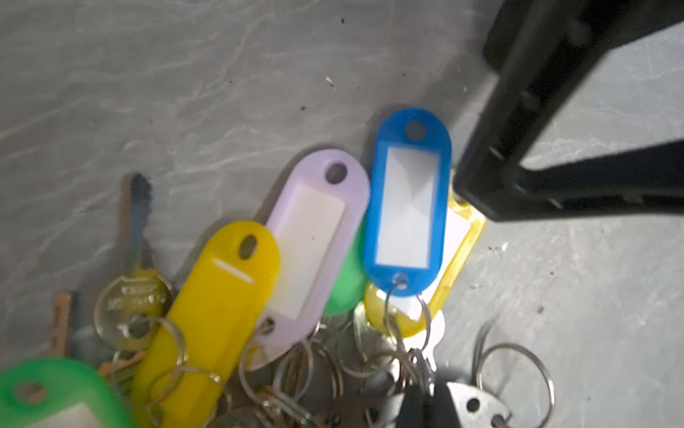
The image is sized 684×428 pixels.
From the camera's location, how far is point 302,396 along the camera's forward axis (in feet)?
0.389

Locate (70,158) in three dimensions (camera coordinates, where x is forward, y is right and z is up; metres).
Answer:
(0.121, -0.066, 0.014)

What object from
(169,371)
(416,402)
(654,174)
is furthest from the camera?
(169,371)

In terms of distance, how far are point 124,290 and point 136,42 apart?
60 millimetres

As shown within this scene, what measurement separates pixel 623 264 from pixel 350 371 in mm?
91

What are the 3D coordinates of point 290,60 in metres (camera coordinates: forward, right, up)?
(0.120, -0.014, 0.041)

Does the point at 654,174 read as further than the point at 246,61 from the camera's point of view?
No

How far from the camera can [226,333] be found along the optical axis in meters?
0.108

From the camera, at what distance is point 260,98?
0.121 meters

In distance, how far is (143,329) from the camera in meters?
0.118

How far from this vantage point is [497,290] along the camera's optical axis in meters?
0.122

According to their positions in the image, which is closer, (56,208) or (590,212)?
(590,212)

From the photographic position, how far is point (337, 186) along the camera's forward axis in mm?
115

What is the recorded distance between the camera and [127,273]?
12.2 cm

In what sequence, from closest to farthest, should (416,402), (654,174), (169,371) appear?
1. (654,174)
2. (416,402)
3. (169,371)

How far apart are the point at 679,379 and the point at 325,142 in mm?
136

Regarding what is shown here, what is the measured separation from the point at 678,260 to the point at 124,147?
17.0 centimetres

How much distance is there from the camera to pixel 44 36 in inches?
4.73

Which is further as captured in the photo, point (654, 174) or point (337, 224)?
point (337, 224)

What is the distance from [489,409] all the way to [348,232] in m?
0.063

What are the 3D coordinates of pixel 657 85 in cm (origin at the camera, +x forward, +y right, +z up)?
(12.0, 10.8, 4.1)

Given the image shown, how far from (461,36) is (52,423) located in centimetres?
13.0

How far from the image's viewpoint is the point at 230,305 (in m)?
0.109
